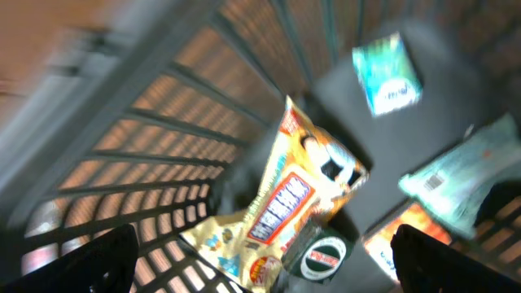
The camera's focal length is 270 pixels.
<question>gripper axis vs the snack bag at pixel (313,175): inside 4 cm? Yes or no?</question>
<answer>no</answer>
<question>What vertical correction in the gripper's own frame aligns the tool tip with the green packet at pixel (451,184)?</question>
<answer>down 7.9 cm</answer>
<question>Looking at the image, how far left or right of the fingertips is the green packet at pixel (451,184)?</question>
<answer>right 19.2 cm</answer>
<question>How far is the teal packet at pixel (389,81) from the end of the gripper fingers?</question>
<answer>about 25.8 cm</answer>
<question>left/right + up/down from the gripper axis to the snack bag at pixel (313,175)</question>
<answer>right 5.5 cm; down 8.0 cm</answer>
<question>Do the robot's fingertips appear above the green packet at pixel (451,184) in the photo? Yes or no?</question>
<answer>no</answer>
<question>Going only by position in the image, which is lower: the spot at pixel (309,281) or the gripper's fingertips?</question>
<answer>the spot at pixel (309,281)</answer>
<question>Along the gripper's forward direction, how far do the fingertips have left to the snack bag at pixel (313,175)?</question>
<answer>about 17.2 cm</answer>
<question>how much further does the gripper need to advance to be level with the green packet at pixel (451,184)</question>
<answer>about 15.2 cm</answer>
